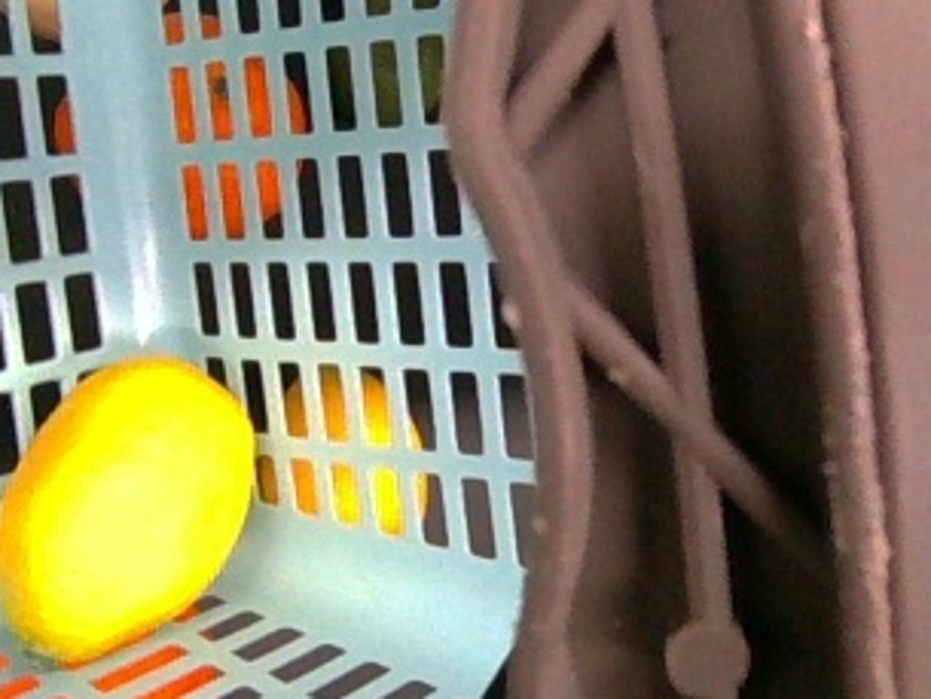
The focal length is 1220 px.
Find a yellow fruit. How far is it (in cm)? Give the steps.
Position in the image: (126, 502)
Opposite edges: (27, 638), (217, 384)
Apparent span = √((217 - 27)² + (638 - 384)²) = 317 px
Actual span ≈ 7.4 cm
Depth = focal length · actual span / apparent span = 1220 · 7.4 / 317 = 28.5 cm
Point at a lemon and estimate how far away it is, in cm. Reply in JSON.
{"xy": [376, 416], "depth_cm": 32.9}
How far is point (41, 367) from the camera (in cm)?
31.5
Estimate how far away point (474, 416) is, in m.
0.296
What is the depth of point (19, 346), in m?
0.305
